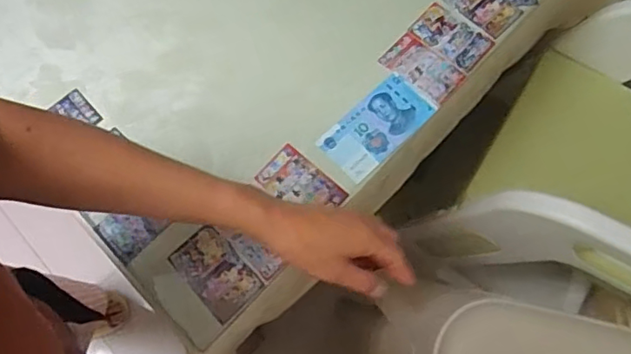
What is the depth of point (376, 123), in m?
0.653
